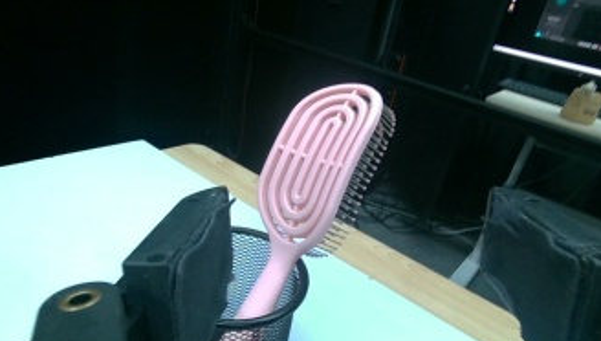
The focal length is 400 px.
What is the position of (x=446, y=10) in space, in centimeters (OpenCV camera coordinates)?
(60.2, -66.0, 163.1)

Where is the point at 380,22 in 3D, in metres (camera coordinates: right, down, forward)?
(0.352, -0.645, 1.752)

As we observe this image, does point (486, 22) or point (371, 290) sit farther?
point (486, 22)

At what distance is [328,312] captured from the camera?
353mm

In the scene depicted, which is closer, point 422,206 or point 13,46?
point 13,46

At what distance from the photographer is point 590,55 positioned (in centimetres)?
123.2

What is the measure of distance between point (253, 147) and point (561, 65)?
110.5cm

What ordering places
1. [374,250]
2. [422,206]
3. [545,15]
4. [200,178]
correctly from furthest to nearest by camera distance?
1. [422,206]
2. [545,15]
3. [200,178]
4. [374,250]

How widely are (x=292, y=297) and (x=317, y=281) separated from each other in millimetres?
167

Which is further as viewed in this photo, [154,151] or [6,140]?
[6,140]

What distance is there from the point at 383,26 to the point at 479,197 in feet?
2.963

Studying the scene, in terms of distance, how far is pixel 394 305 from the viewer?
37.6cm

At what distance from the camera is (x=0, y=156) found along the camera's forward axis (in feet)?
3.670

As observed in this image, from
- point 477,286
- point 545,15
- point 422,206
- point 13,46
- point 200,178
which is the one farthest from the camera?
point 422,206

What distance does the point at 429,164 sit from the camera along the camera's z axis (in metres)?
1.708

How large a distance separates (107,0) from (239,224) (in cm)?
99.9

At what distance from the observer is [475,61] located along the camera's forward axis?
1405mm

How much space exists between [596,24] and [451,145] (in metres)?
0.607

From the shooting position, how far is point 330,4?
143.4 cm

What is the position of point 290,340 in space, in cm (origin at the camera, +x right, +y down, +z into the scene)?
(-0.8, 13.8, 31.8)

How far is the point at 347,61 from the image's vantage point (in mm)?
1145

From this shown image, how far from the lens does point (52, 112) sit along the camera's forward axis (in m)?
1.174

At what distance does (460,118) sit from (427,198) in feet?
1.254
